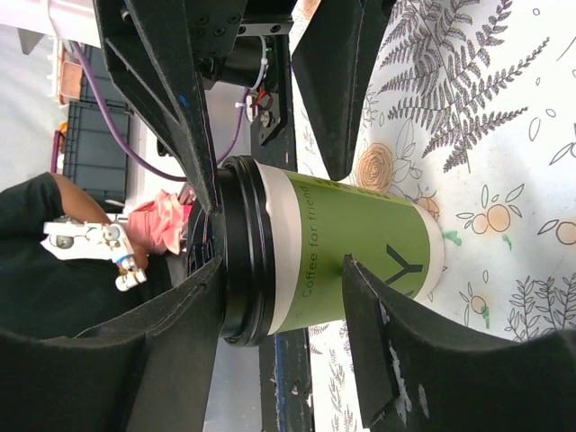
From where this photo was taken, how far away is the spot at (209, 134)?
5.4 inches
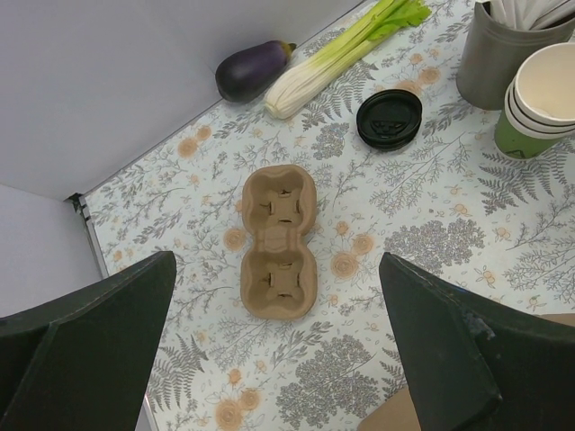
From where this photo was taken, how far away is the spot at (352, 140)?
22.1 inches
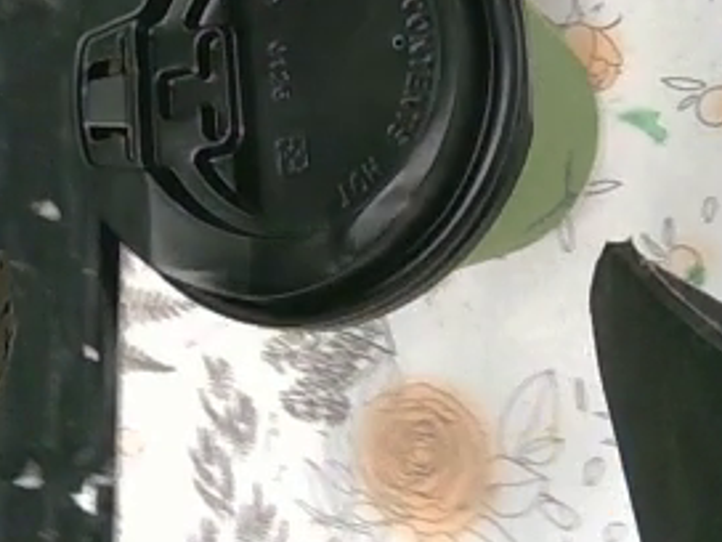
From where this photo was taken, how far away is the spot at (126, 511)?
13.5 inches
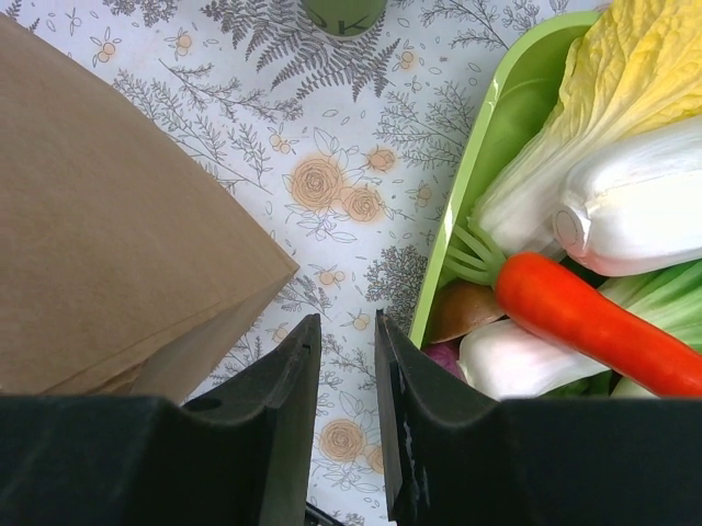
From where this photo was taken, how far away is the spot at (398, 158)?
13.8 inches
